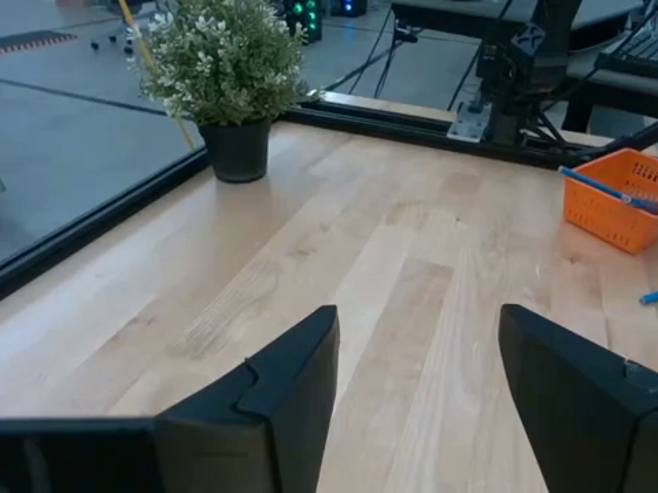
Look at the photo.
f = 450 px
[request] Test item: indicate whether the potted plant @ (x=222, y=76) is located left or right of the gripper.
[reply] Left, that's it.
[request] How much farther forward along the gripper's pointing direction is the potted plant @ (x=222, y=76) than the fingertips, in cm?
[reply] The potted plant @ (x=222, y=76) is 37.1 cm ahead.
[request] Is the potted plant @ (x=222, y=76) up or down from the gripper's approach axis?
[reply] Move up.
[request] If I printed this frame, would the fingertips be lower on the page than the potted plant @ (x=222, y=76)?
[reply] Yes.
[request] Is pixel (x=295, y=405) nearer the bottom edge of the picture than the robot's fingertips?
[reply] Yes.
